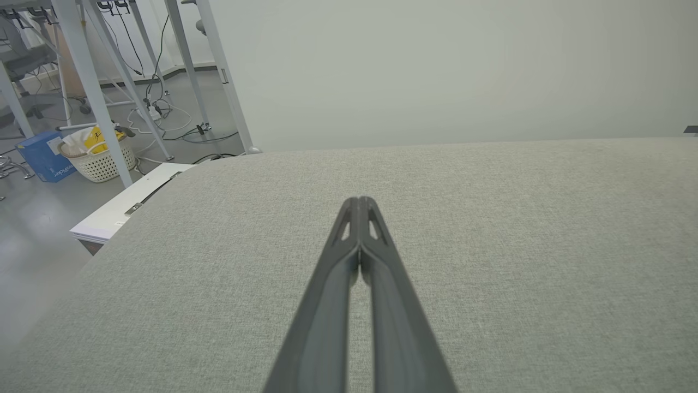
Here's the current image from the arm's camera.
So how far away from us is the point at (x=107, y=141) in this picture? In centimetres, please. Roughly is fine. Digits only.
92
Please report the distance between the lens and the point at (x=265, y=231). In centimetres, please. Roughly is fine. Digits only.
31
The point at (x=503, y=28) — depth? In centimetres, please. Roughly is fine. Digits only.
53
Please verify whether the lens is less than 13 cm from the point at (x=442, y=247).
Nope
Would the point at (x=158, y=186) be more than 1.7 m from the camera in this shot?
Nope
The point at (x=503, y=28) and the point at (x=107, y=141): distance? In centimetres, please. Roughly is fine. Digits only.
126
